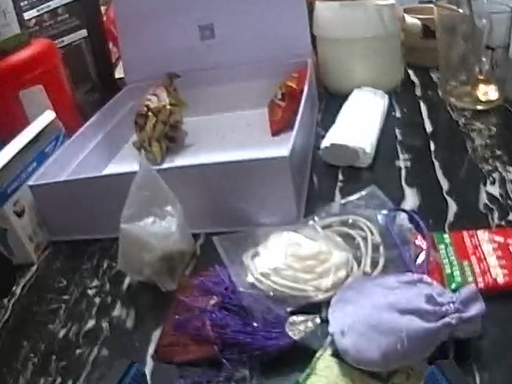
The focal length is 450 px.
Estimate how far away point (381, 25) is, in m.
0.430
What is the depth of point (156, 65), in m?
0.479
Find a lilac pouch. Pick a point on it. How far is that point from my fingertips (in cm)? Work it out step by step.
Where the fingertips would meet: pixel (289, 366), depth ≈ 12.9 cm
Lilac pouch: pixel (387, 323), depth ≈ 20.2 cm
Forward = object depth - fingertip depth = 20.2 - 12.9 = 7.3 cm
Right of the fingertips ≈ 4.5 cm
Down from the fingertips ≈ 0.1 cm
Distance = √(forward² + right² + down²) = √(7.3² + 4.5² + 0.1²) = 8.6 cm
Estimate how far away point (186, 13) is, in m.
0.448
